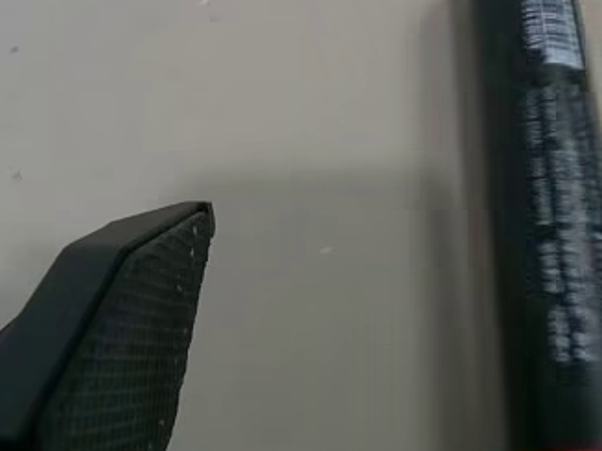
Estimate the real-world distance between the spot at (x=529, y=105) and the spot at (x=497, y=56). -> Taking depth into account, the spot at (x=529, y=105) and the spot at (x=497, y=56) are 1.1 centimeters apart.
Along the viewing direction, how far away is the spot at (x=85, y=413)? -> In this image, the depth of the spot at (x=85, y=413) is roughly 6.8 centimeters.
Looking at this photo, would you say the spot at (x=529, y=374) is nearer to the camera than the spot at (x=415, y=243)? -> yep
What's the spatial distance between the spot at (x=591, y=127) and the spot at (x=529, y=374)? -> In the real scene, the spot at (x=591, y=127) and the spot at (x=529, y=374) are separated by 3.6 centimeters, point to point.
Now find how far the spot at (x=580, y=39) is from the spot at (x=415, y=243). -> The spot at (x=580, y=39) lies at a distance from the spot at (x=415, y=243) of about 4.0 centimeters.
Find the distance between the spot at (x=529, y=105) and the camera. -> From the look of it, the spot at (x=529, y=105) is 9.9 centimeters from the camera.
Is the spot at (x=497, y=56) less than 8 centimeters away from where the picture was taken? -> nope
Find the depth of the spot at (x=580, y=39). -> The spot at (x=580, y=39) has a depth from the camera of 10.5 centimeters.
